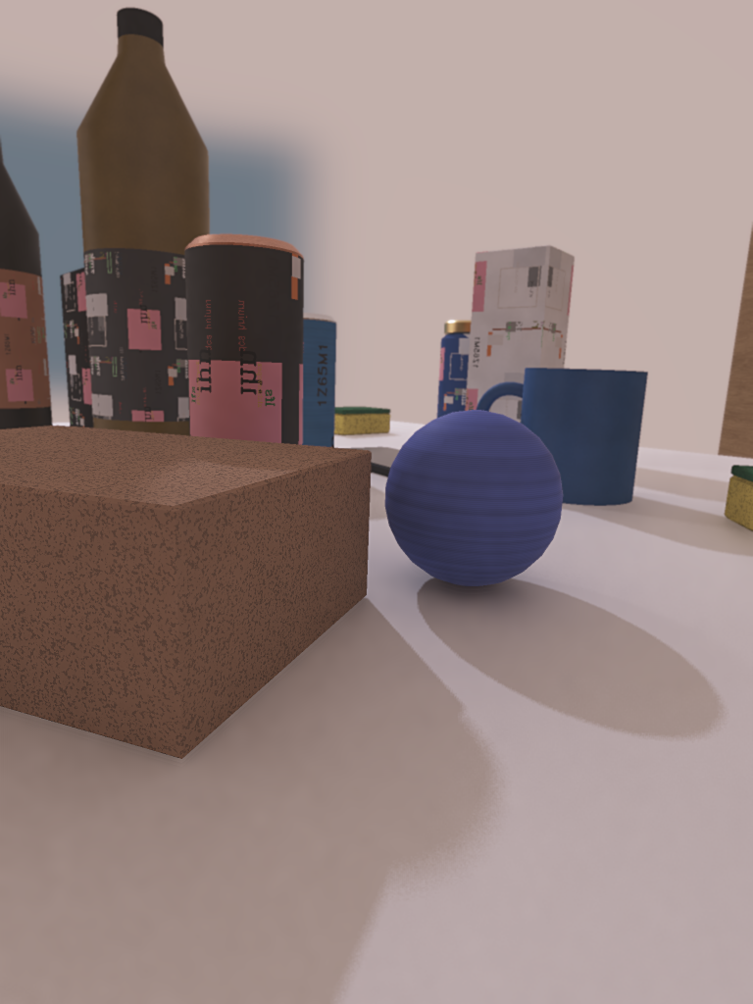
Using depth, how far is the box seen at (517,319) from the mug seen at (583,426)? ~262 mm
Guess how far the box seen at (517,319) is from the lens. ~613 mm
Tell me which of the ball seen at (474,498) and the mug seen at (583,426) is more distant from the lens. The mug
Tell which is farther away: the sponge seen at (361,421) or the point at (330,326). The sponge seen at (361,421)
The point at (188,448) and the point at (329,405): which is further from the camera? The point at (329,405)
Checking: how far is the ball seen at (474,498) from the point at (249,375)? ~121 mm
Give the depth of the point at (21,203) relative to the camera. ~506 mm
